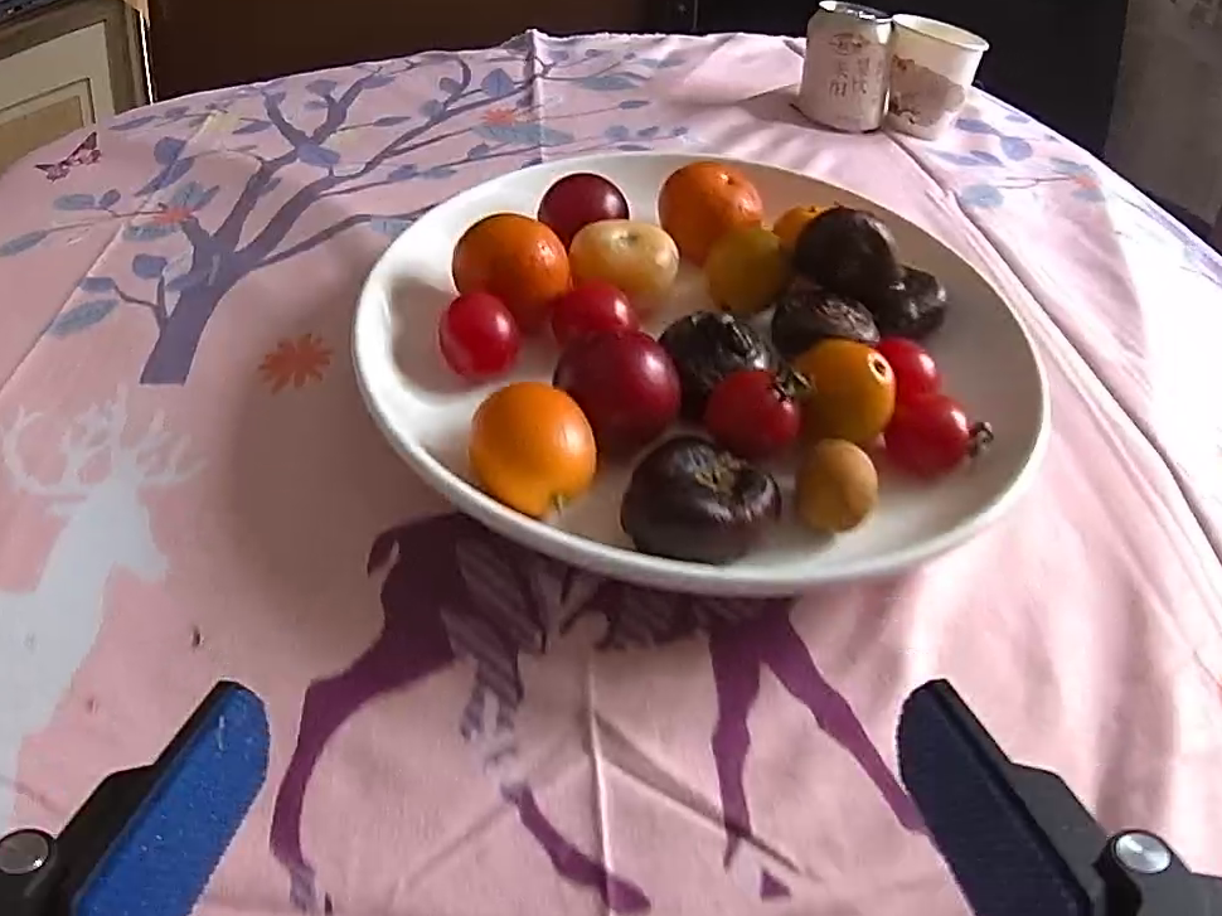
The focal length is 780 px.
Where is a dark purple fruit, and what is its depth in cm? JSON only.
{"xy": [848, 251], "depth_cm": 28.6}
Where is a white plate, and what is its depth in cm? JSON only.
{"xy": [405, 415], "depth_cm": 24.3}
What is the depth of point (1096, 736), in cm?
18.6
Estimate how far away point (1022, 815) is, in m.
0.074
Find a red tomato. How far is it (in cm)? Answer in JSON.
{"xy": [480, 337], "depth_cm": 26.6}
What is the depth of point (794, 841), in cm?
17.4
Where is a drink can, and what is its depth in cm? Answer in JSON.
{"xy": [848, 49], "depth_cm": 46.0}
